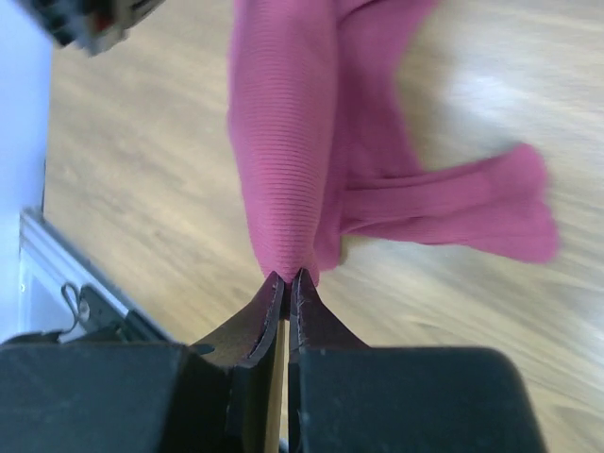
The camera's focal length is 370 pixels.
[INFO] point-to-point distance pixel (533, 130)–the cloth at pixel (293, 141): 13.9 cm
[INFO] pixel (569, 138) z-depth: 19.3 cm
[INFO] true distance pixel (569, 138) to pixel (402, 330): 15.7 cm
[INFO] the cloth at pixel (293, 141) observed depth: 15.4 cm
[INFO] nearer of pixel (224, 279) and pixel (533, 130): Pixel (533, 130)
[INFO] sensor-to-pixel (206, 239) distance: 37.0 cm
